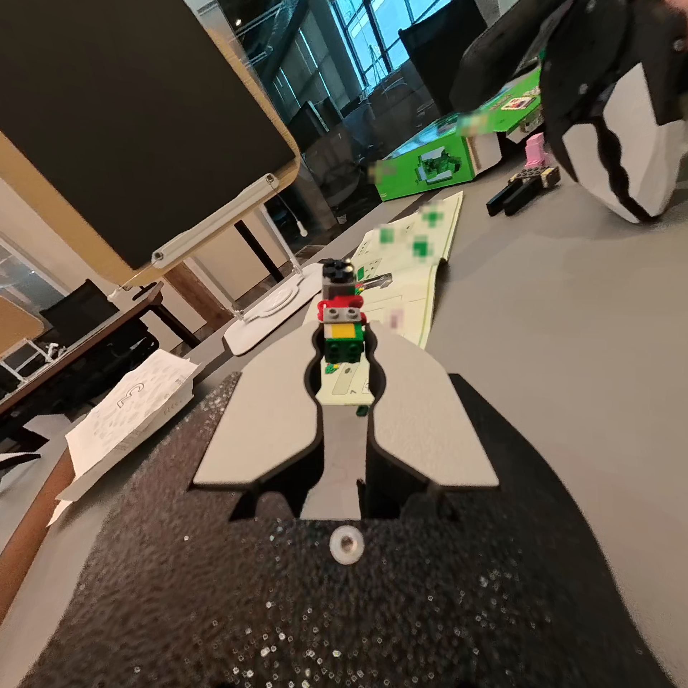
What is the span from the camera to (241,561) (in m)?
0.047

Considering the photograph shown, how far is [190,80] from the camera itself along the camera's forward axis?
395 mm

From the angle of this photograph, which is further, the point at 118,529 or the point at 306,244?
the point at 306,244

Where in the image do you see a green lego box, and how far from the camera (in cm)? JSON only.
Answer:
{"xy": [439, 160], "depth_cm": 48.6}

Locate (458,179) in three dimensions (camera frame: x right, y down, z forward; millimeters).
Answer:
(191, -274, 480)

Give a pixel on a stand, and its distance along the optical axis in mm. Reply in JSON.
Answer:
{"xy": [149, 123], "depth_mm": 384}

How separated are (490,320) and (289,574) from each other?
0.730 ft

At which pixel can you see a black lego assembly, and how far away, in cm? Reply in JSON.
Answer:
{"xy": [521, 190], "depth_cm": 31.8}

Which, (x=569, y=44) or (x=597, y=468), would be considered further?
(x=569, y=44)

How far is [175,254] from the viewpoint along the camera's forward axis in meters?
0.399

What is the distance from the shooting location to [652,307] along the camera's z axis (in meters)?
0.165

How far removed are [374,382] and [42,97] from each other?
552mm

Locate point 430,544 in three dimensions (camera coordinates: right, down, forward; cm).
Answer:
(1.5, 3.5, 5.0)

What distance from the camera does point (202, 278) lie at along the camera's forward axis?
11.555 ft

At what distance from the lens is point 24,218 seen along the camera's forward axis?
2722 mm

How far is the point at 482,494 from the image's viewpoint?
0.062 meters

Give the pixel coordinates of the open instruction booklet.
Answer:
[405,268]

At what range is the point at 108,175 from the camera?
376 millimetres

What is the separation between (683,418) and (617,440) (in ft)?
0.085

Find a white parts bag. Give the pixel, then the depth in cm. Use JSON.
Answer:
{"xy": [126, 417], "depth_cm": 36.1}

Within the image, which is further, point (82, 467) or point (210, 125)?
point (210, 125)

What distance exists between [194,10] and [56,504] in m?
4.314
